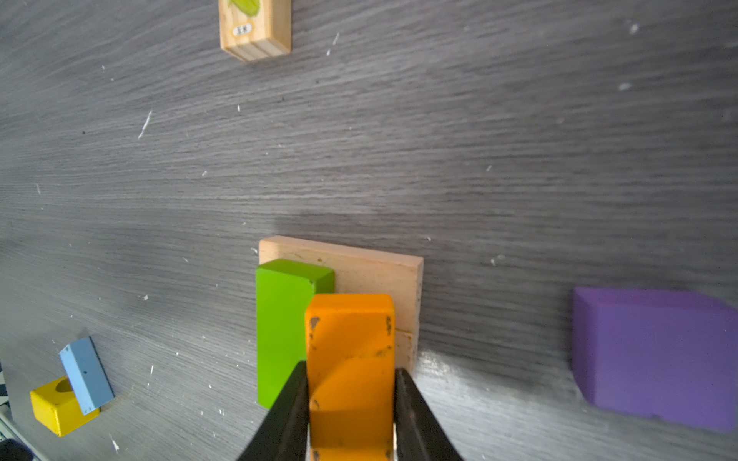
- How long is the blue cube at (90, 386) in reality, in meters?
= 0.060
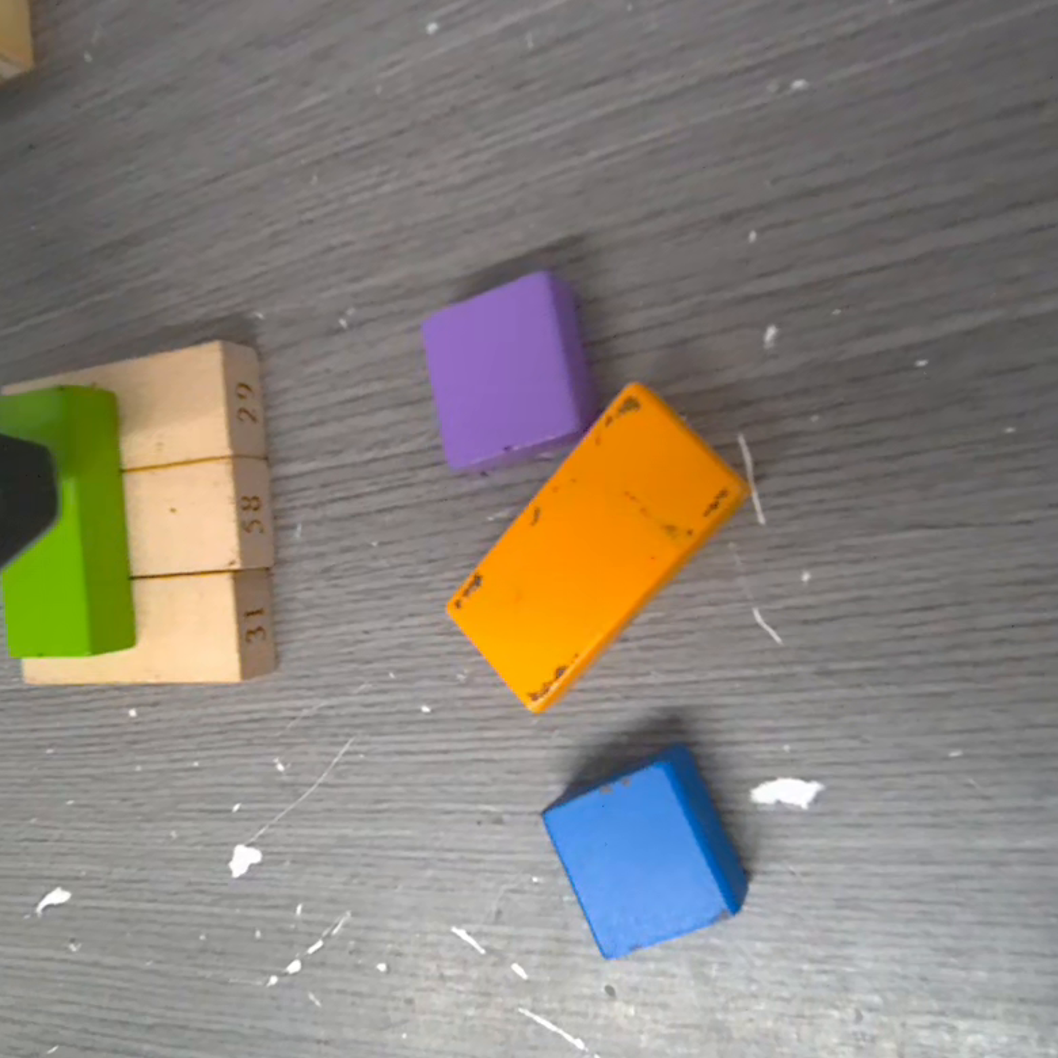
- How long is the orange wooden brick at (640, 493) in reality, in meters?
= 0.058
